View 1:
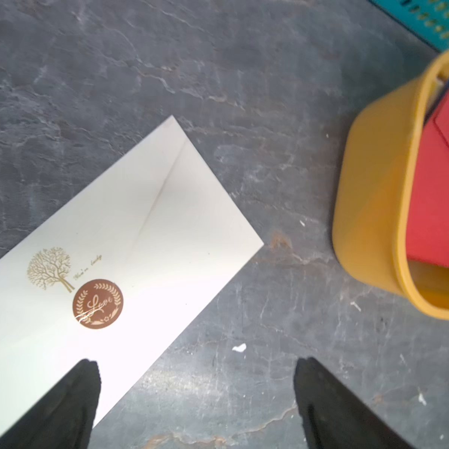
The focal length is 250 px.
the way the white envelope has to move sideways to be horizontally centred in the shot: right.
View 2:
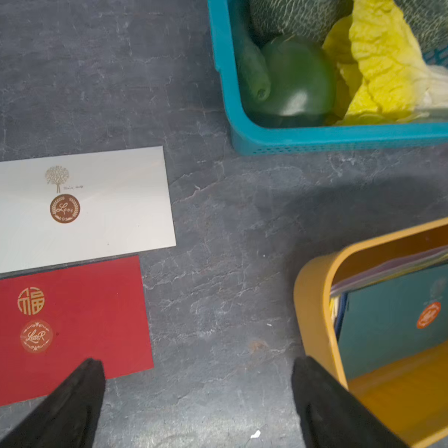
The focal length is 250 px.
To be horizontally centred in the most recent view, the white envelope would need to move right.
